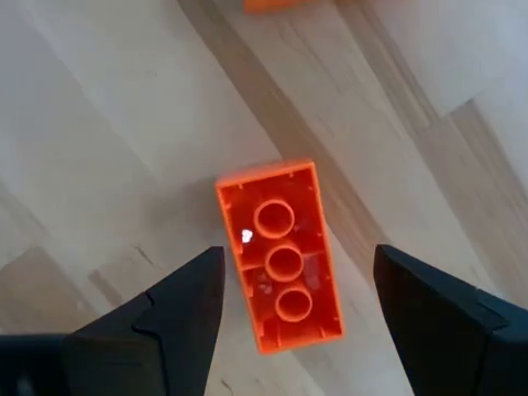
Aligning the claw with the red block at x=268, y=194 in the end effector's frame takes 1.1cm to the left and 1.6cm up.
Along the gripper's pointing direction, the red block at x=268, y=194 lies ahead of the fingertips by 1.3cm.
